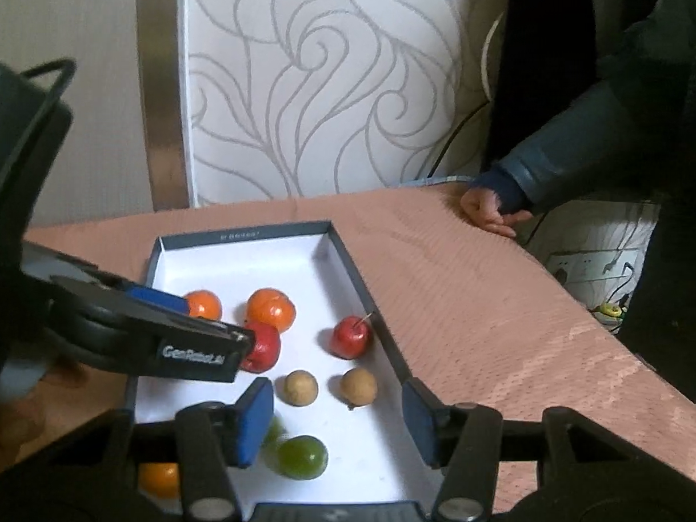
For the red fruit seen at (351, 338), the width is 3.0 centimeters.
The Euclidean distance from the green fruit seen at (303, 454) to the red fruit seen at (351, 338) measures 10.5 centimeters.
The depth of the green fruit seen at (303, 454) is 22.4 centimeters.
